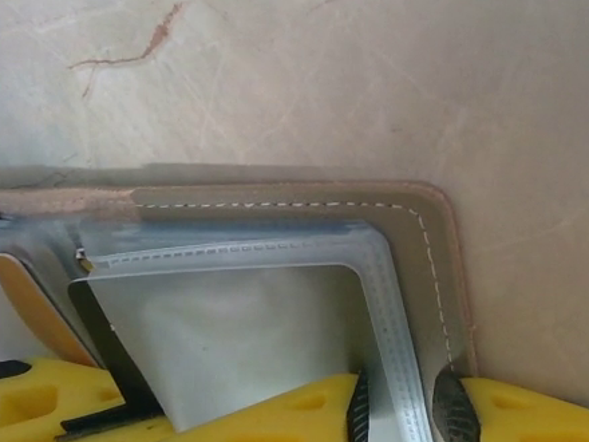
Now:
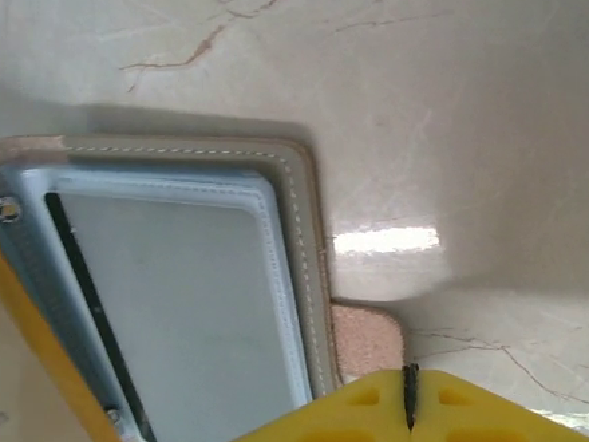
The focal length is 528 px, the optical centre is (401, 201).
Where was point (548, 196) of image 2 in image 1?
out of view
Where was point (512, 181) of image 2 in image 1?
[585, 205]
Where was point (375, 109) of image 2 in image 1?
[388, 109]
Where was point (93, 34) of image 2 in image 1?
[31, 25]
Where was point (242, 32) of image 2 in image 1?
[205, 12]
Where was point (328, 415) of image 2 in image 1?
on the gripper
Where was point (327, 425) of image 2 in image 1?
on the gripper
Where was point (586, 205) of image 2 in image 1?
out of view
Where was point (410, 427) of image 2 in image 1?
on the gripper
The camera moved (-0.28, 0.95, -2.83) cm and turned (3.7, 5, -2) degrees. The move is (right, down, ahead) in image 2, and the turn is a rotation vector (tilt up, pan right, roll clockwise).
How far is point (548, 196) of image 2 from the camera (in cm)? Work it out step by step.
In image 1: out of view, so can't triangulate
Estimated depth ≈ 9.7 cm
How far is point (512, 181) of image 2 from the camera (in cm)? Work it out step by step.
In image 1: (585, 205)
Lens distortion: small
Without the rotation = (585, 205) rotated by (-3.7, -5, 2) degrees = (534, 244)
Shift in y = 244 - 181 = 63 px
Pixels from centre = 244 - 201 = 43 px
Depth = (focal length · move down - pixels from centre · move ahead) / shift = (528 · 0.95 - 43 · (-2.83)) / 63 = (501.6 - (-121.69)) / 63 = 623.29 / 63 = 9.9 cm
